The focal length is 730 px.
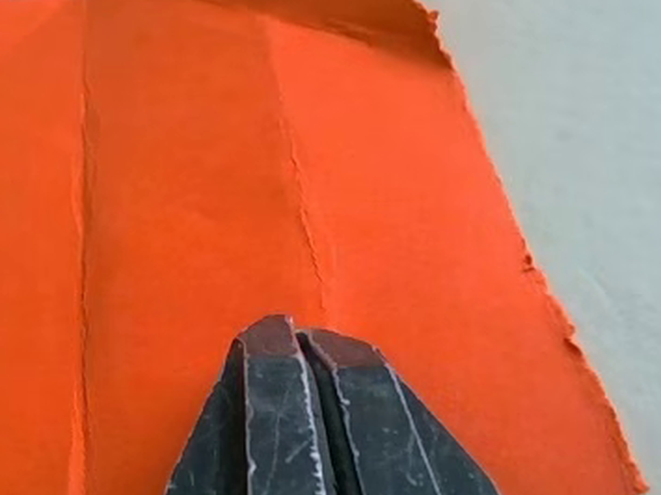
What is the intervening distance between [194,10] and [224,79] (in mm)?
26

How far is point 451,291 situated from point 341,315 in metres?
0.02

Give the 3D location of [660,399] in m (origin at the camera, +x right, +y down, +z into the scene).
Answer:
(0.045, 0.021, 0.106)

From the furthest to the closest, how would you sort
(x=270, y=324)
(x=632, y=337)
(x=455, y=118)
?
(x=455, y=118) > (x=632, y=337) > (x=270, y=324)

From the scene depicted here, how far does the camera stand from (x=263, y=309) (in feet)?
0.38

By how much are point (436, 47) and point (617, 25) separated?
1.47 inches

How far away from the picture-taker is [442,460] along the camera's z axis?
69 mm

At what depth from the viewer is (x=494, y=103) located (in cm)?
14.3

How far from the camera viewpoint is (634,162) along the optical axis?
0.13 m

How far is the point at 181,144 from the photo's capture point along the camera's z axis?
14.0cm

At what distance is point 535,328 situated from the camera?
11.3cm

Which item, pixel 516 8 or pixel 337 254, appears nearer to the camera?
pixel 337 254

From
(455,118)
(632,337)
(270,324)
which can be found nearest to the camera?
(270,324)

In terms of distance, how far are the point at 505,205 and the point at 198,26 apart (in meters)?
0.08

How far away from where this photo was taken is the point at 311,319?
0.11m

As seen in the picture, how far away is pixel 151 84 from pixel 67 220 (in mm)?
37

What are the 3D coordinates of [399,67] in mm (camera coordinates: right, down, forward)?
(14, -36, 150)

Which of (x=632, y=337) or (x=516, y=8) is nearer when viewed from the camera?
(x=632, y=337)

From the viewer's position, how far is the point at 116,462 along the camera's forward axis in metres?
0.10

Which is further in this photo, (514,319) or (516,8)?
(516,8)

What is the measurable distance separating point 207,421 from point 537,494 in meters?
0.05

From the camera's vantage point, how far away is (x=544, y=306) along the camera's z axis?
11.6 cm

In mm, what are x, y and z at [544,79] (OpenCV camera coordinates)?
(41, -33, 146)
